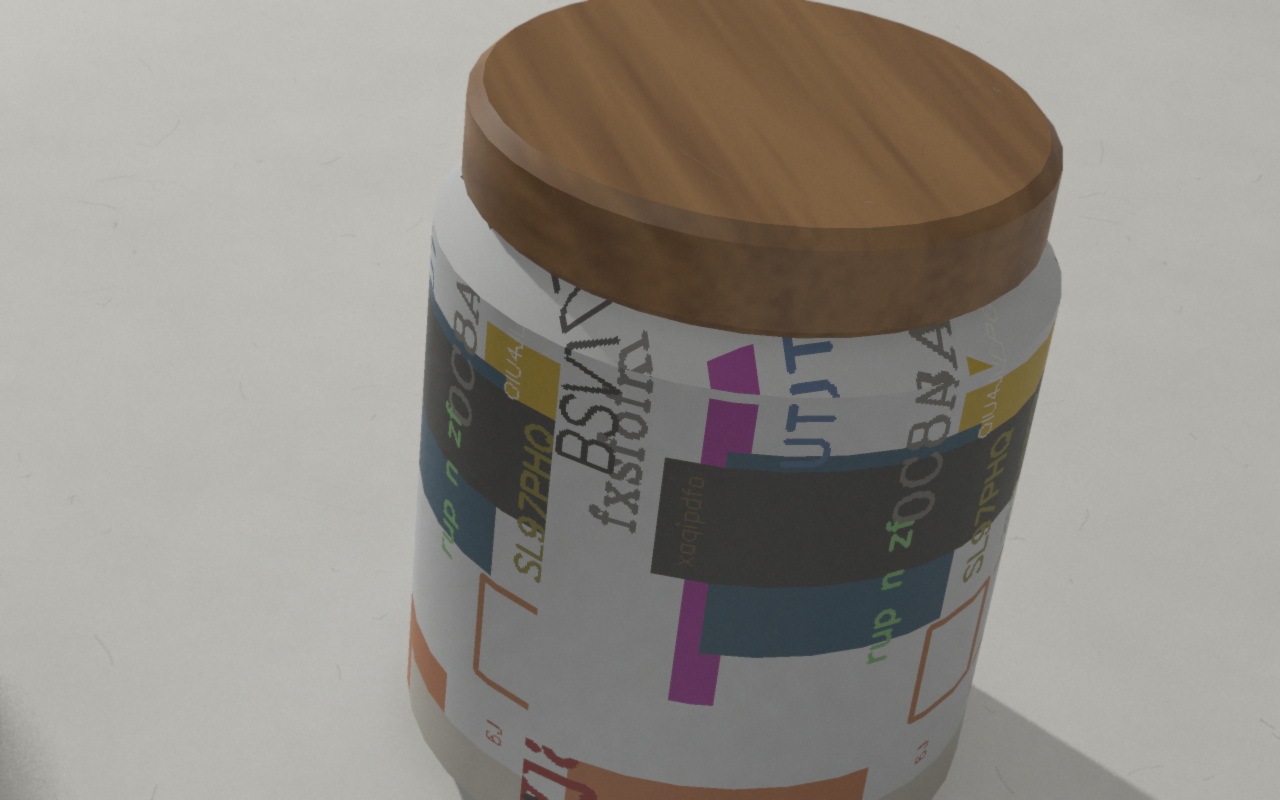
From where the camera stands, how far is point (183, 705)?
326 millimetres

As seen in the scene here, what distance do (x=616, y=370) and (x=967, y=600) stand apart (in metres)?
0.07

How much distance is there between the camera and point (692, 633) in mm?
274

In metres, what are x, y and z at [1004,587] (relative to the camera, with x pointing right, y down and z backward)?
(0.063, 0.033, -0.373)

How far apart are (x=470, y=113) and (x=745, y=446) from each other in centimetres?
5.6

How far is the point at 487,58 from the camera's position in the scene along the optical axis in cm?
28.3

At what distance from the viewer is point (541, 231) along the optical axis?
261 millimetres

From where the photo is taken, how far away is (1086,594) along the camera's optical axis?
1.227 feet

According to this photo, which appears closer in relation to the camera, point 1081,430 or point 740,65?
point 740,65

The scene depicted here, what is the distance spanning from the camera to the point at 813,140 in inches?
10.67

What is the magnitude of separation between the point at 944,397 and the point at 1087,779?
0.10 meters

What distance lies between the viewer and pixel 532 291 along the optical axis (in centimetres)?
26.5

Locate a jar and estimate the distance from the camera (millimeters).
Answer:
[723,402], 256 millimeters

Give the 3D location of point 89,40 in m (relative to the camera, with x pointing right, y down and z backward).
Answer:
(-0.137, -0.089, -0.533)

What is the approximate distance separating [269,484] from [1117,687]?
0.489 feet

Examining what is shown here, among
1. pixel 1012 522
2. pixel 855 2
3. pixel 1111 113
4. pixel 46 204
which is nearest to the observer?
pixel 1012 522

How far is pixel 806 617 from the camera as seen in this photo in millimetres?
274

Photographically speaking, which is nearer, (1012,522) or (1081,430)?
(1012,522)
